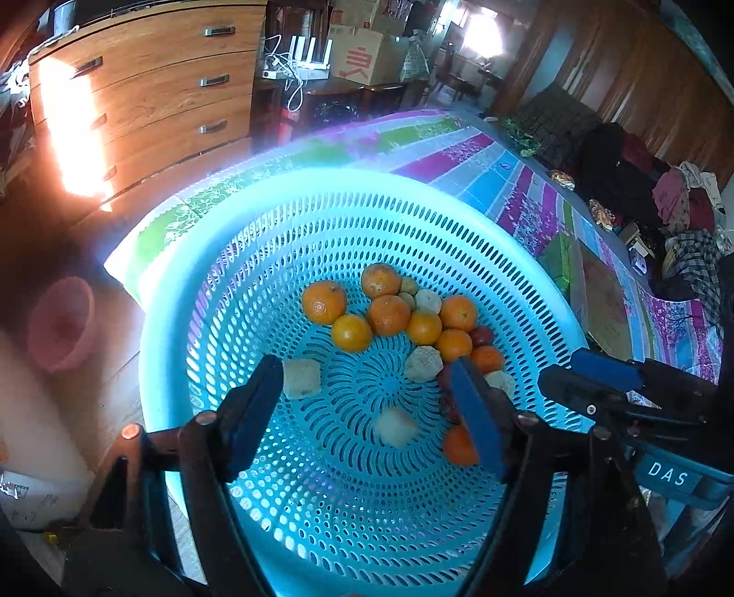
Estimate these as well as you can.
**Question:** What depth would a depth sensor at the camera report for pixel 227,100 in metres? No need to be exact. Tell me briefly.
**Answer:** I'd estimate 0.72 meters.

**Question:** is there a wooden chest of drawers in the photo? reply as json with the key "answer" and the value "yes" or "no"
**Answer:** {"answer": "yes"}

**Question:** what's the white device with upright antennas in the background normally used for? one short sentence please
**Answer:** it's a router, used to provide a wi-fi connection.

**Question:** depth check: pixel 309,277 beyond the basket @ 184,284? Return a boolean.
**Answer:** True

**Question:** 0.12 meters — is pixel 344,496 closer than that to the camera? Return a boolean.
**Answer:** False

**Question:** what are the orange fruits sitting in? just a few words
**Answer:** a light blue plastic basket

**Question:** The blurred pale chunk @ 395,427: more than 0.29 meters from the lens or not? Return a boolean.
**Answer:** False

